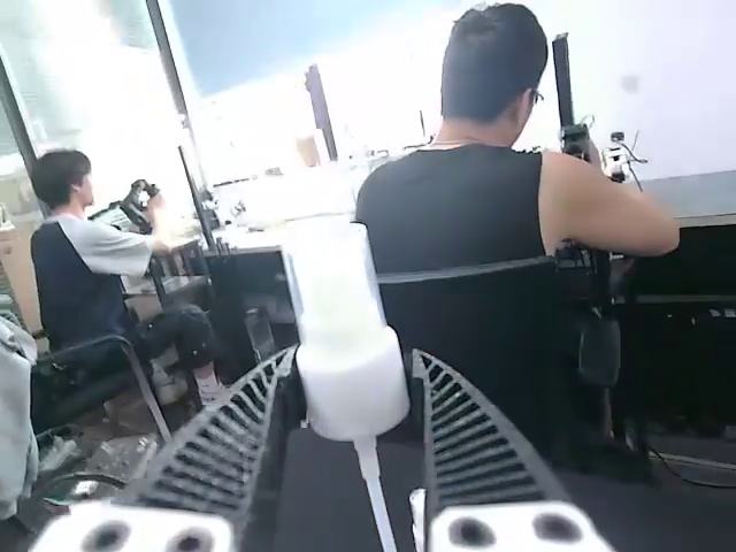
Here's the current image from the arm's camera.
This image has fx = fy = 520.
I'd like to know which is nearer the camera: the spot at x=232, y=290 or the spot at x=136, y=339.
(a) the spot at x=136, y=339
(b) the spot at x=232, y=290
Answer: a
How far does the spot at x=506, y=32 lie from the point of view of this shot?
(a) 0.4 metres
(b) 1.8 metres
(c) 0.2 metres
(d) 0.9 metres
Answer: d
Depth to the spot at x=179, y=104, please.
(a) 6.4 metres
(b) 3.3 metres
(c) 24.5 metres
(d) 12.5 metres
Answer: b
Range to the spot at x=656, y=94?
(a) 13.3 metres
(b) 1.9 metres
(c) 6.9 metres
(d) 3.6 metres
Answer: b
Of the two, the spot at x=704, y=54 and the spot at x=297, y=182, which is closest to the camera?
(a) the spot at x=704, y=54
(b) the spot at x=297, y=182
Answer: a
Not the pixel distance, the real one: how far is the spot at x=136, y=339 from the spot at x=704, y=54?
(a) 1.1 metres
(b) 2.3 metres
Answer: b
How far is the spot at x=232, y=290 to the spot at x=656, y=94?
(a) 2.0 metres
(b) 1.1 metres
(c) 0.7 metres
Answer: a
Taking depth into account, what's the distance between the spot at x=297, y=182 and the spot at x=179, y=104?
(a) 2.3 metres
(b) 0.7 metres
(c) 1.5 metres
(d) 1.0 metres
Answer: d
